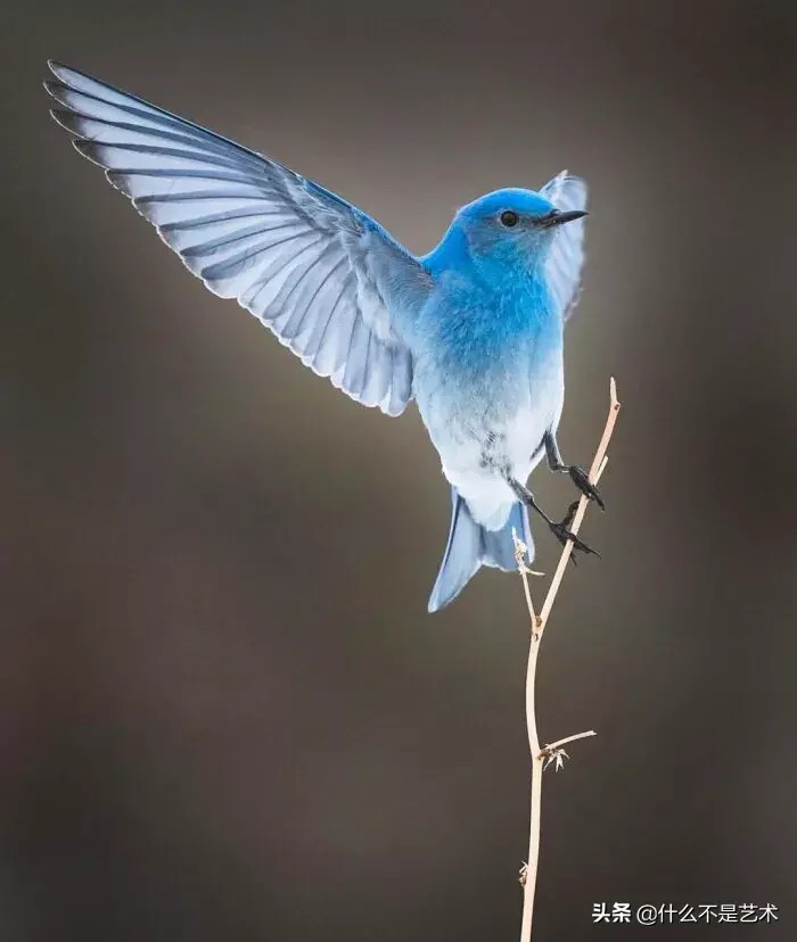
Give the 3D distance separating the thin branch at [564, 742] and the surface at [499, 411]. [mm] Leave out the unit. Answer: 172
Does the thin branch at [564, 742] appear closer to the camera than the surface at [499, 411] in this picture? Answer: Yes.
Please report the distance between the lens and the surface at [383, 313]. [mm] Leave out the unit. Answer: 699
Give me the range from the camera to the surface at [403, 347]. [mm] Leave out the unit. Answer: 696
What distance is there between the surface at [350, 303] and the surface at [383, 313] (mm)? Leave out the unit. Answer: 15
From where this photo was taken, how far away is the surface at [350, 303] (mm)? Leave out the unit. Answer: 698
